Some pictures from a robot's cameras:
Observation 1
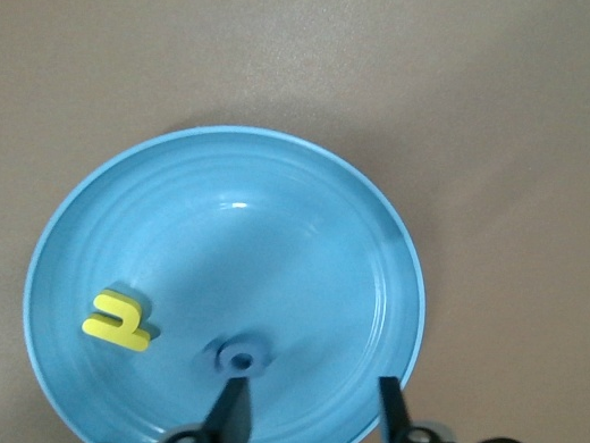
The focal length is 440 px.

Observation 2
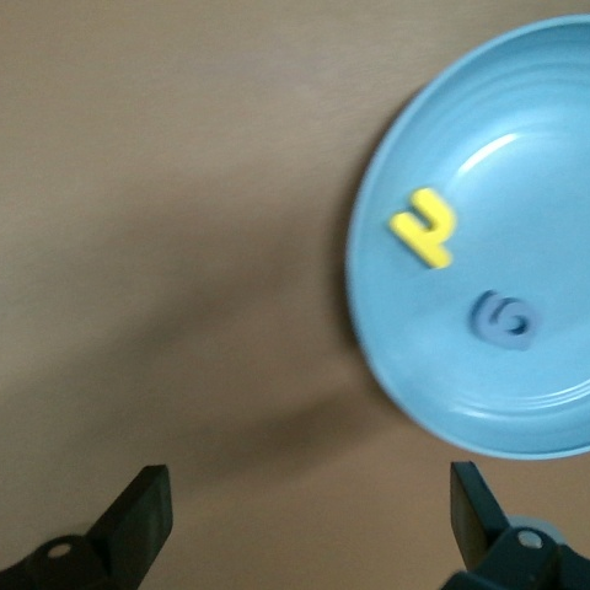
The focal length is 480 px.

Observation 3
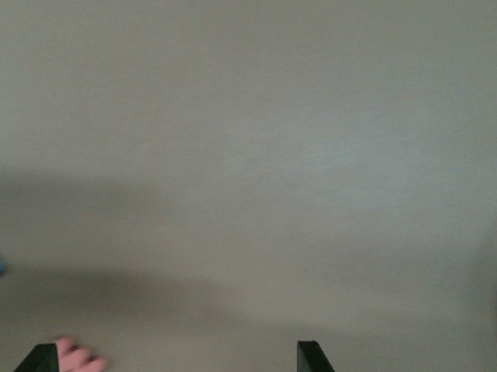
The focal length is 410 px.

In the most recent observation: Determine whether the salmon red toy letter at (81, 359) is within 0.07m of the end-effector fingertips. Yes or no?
No
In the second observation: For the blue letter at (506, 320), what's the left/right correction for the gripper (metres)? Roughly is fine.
0.09m right
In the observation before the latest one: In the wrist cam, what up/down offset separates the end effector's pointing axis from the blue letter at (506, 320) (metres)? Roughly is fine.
0.04m up
